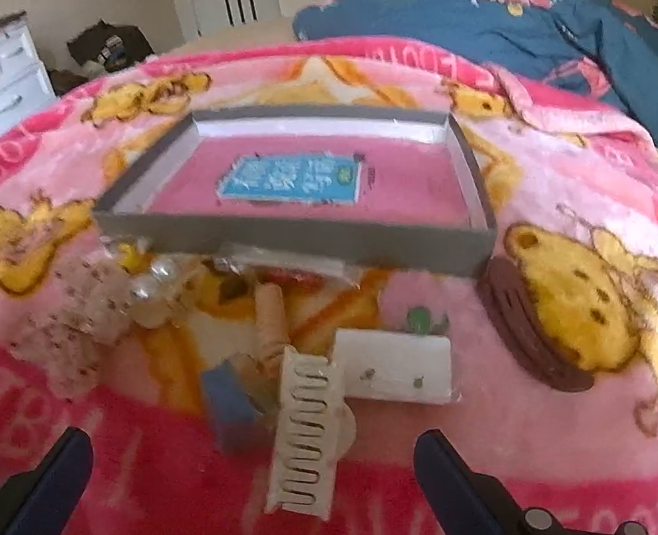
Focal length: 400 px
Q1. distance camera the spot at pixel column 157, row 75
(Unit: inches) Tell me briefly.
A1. I'd say 26.2in.

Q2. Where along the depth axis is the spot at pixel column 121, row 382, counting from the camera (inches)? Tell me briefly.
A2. Somewhere near 7.9in.

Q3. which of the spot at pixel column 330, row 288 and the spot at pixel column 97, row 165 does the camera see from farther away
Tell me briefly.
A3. Probably the spot at pixel column 97, row 165.

